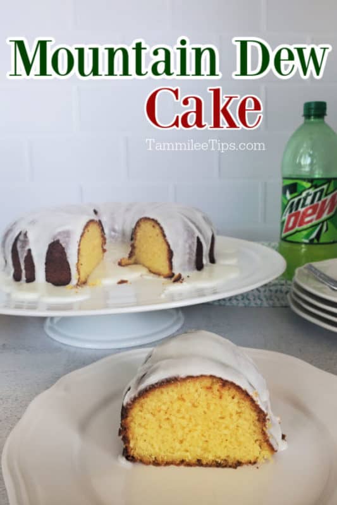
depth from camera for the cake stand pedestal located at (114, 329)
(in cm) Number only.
81.4
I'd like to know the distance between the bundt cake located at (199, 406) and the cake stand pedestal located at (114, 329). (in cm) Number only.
25.3
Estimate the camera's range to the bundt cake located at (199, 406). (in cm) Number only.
57.5
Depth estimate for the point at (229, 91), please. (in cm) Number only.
117.3
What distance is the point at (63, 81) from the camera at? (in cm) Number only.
117.0
